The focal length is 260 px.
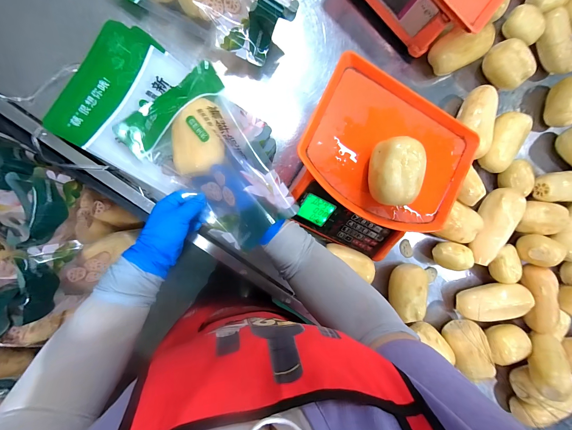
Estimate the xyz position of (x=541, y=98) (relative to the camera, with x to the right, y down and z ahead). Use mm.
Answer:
(639, -292, 644)

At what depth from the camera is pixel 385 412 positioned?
0.631 ft

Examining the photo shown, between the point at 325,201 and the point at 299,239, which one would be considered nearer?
the point at 299,239

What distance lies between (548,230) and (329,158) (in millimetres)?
574

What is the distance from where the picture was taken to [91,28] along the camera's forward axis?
0.452m

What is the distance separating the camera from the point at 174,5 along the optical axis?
0.467m

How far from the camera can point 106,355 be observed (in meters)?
0.299

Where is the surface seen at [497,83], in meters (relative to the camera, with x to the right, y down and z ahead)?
(0.467, -0.290, 0.567)

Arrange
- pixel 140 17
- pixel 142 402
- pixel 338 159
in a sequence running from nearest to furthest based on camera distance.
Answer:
pixel 142 402 → pixel 338 159 → pixel 140 17

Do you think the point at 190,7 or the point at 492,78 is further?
the point at 492,78

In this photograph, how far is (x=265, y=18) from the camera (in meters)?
0.422

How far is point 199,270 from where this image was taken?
1.166 meters

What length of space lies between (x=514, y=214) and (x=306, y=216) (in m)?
0.469

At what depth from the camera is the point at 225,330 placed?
27.5cm

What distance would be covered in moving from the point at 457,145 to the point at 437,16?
0.802ft

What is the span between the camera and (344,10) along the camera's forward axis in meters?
0.561

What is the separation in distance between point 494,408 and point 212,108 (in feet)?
1.576

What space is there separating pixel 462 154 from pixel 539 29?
0.417 metres

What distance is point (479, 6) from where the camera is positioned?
46.1 centimetres

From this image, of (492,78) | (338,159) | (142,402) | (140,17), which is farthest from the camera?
(492,78)

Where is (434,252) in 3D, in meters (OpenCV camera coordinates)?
(0.319, 0.080, 0.551)

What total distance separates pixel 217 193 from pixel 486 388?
31.27 inches

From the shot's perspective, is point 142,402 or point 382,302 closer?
point 142,402
